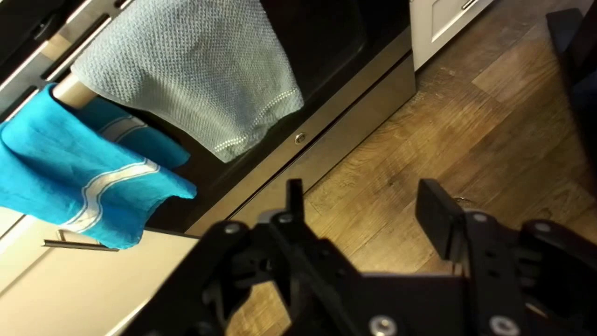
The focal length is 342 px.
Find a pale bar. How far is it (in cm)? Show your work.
Position in the image: (75, 92)
Edges: (64, 104), (83, 83)
Span in the image = sqrt((83 - 64)^2 + (104 - 83)^2) = 28 px
Physical span ≈ 3.2 cm
Distance from the camera = focal length * physical span / span in the image = 342 * 3.2 / 28 = 39.1 cm
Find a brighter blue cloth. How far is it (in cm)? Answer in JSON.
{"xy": [61, 159], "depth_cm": 43.1}
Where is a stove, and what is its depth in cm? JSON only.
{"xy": [327, 42], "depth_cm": 69.0}
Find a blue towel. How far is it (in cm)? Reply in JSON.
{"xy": [127, 189], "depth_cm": 55.8}
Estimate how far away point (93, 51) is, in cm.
35.8
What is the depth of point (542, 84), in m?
0.992
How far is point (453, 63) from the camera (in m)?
1.104
